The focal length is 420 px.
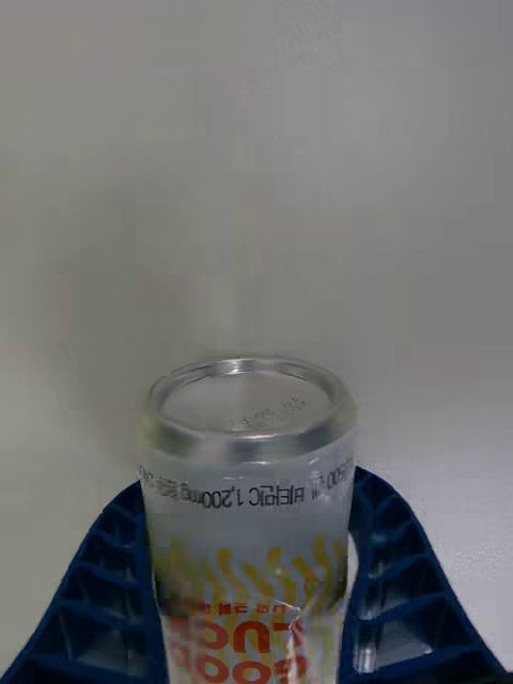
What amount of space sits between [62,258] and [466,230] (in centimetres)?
11.1

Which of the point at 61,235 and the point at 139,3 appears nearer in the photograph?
the point at 139,3

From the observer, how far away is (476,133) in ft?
0.32

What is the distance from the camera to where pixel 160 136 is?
108 mm

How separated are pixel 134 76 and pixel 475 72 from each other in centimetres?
8.1

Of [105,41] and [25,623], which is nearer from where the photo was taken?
[105,41]

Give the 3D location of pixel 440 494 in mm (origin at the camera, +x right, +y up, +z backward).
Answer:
(58, -47, -130)

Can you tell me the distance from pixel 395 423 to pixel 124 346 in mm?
85

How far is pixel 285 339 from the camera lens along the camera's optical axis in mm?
120

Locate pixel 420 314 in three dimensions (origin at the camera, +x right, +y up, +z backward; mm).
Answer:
(45, 8, -113)

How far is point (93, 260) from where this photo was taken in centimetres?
12.1

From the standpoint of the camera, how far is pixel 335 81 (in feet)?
0.32

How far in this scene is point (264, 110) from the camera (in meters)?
0.10

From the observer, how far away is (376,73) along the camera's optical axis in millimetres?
97

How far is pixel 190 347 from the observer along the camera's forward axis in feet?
0.41

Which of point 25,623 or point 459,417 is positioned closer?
point 459,417

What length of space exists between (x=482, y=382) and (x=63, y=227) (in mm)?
126

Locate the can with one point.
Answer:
(247,503)
